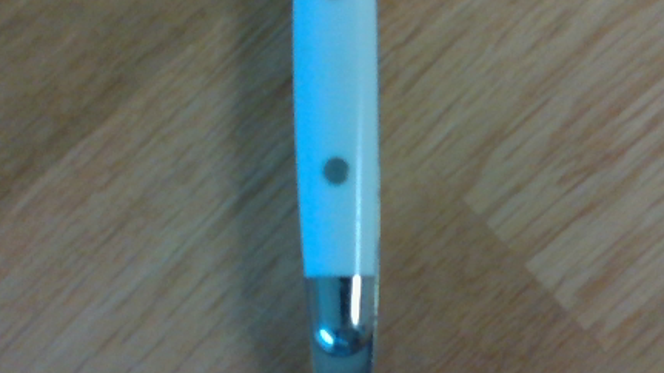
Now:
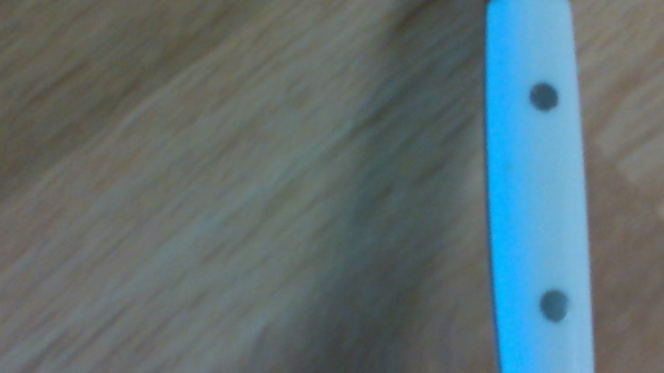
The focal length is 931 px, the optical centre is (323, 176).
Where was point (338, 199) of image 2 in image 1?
[228, 269]
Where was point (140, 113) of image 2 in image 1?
[33, 197]
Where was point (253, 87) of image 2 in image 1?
[140, 165]
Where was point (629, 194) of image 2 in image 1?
[500, 248]
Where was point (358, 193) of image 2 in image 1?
[247, 262]
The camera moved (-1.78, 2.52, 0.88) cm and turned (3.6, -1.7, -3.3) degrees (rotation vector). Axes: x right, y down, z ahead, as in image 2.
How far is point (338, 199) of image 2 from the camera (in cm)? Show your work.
Match in image 1: (228, 269)
Lens distortion: small
Corrected for the turn = (228, 269) rotated by (-3.6, 1.7, 3.3) degrees = (248, 323)
Parallax in y = 323 − 199 = 124 px
Pixels from centre = 323 − 176 = 147 px
Depth = (focal length × move down − pixels from centre × move ahead) ÷ parallax = (931 × 2.52 − 147 × 0.88) ÷ 124 = (2346.12 − 129.36) ÷ 124 = 2216.76 ÷ 124 = 17.9 cm
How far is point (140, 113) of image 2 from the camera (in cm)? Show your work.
Match in image 1: (33, 197)
Lens distortion: small
Corrected for the turn = (33, 197) rotated by (-3.6, 1.7, 3.3) degrees = (60, 239)
Parallax in y = 239 − 113 = 126 px
Pixels from centre = 239 − 176 = 63 px
Depth = (focal length × move down − pixels from centre × move ahead) ÷ parallax = (931 × 2.52 − 63 × 0.88) ÷ 126 = (2346.12 − 55.44) ÷ 126 = 2290.68 ÷ 126 = 18.2 cm
